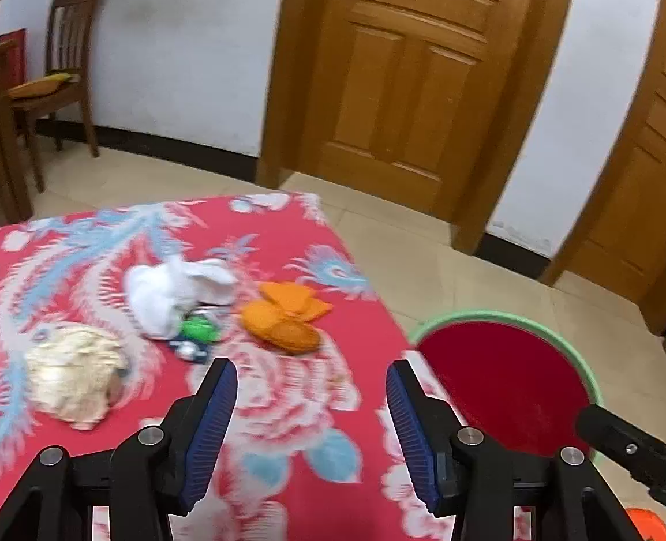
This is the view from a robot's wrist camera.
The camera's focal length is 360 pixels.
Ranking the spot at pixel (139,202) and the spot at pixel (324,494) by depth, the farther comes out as the spot at pixel (139,202).
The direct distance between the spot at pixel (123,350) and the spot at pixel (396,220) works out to one hundred thirty-nine centimetres.
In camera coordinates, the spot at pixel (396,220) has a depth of one hundred fifty-two centimetres.
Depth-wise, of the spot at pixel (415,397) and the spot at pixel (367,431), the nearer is the spot at pixel (415,397).
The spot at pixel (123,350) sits twenty-two centimetres from the camera.
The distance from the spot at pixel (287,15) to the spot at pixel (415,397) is one hundred thirty-six centimetres.
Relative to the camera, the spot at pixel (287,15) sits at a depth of one hundred four centimetres.
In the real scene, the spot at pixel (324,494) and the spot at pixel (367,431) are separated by five centimetres, point to point.
